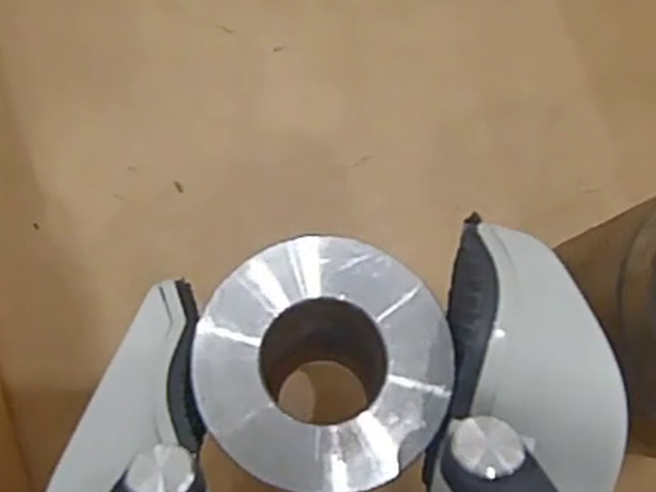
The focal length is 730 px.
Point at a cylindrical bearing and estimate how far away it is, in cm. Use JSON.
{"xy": [302, 301], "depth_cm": 10.9}
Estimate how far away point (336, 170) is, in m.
0.176
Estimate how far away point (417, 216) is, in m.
0.177
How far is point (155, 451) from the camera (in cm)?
9.0
